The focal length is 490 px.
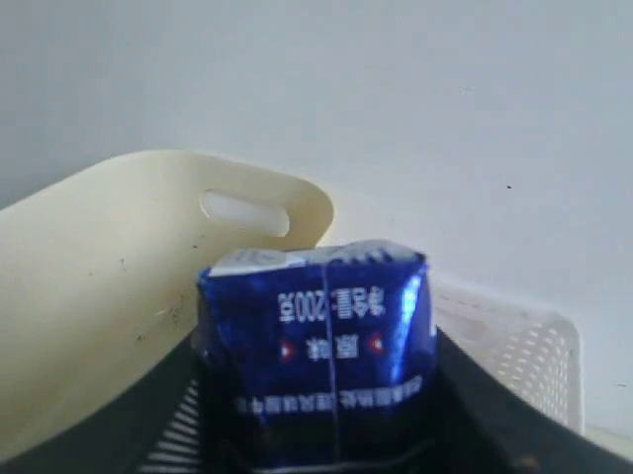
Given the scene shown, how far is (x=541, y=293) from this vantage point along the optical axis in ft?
0.97

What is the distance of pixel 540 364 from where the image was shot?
0.995 ft

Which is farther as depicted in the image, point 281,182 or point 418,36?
point 281,182

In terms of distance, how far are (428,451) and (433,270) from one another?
0.773 feet

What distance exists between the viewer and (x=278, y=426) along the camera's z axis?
0.08 metres

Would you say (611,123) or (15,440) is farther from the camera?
(15,440)

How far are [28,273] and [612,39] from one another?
340 millimetres

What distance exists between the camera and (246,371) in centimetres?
8.0

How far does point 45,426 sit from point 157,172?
7.27 inches

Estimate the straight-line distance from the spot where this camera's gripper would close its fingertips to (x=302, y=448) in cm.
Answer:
4.0

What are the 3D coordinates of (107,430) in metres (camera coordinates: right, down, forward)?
(-0.030, 0.031, 0.071)

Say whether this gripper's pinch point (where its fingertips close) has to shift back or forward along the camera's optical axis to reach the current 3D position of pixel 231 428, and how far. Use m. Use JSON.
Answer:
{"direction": "back", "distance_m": 0.034}

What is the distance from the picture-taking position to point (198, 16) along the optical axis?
306 mm

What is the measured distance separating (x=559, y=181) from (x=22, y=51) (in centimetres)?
38.8

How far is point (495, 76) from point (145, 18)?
0.22 metres

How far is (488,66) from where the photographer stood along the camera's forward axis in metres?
0.25

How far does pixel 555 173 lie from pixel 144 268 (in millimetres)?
295

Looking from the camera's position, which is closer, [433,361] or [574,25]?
[433,361]

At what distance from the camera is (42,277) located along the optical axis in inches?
12.23

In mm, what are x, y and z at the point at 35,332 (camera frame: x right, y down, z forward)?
(-178, 73, 313)

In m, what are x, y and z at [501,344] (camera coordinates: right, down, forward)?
(0.120, 0.081, 0.314)

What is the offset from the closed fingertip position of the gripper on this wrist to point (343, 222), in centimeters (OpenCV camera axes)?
(2.1, -2.8, 21.3)

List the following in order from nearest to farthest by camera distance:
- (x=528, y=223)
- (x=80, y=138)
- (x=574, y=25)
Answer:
(x=574, y=25) → (x=528, y=223) → (x=80, y=138)

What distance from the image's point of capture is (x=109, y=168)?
0.34 m

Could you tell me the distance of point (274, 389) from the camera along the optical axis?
8.0cm

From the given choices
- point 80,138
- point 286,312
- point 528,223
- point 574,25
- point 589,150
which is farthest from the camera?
point 80,138

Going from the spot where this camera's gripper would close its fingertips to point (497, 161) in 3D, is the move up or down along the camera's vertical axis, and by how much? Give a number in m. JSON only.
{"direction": "up", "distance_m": 0.063}
